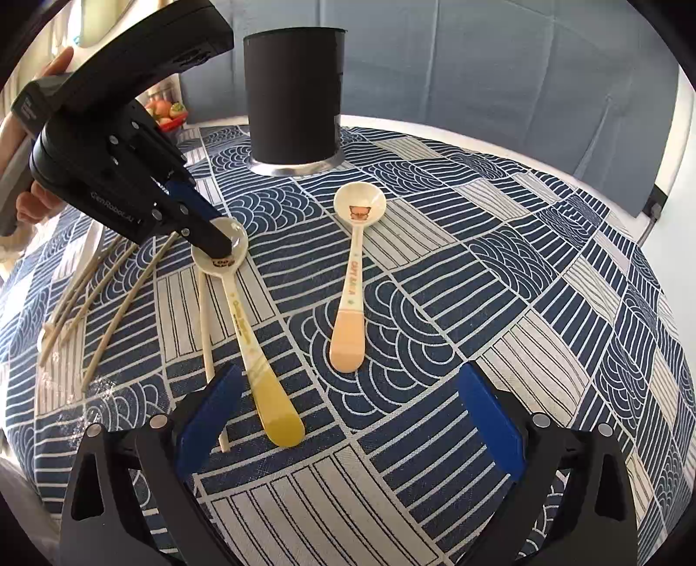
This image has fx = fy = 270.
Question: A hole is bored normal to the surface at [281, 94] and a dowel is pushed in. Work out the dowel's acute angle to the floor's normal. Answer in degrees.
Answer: 89 degrees.

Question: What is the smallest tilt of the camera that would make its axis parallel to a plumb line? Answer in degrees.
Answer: 42 degrees.

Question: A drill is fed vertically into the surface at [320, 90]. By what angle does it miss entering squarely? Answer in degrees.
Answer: 89 degrees.

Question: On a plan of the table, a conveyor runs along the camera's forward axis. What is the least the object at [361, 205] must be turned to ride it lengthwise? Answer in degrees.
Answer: 4 degrees.

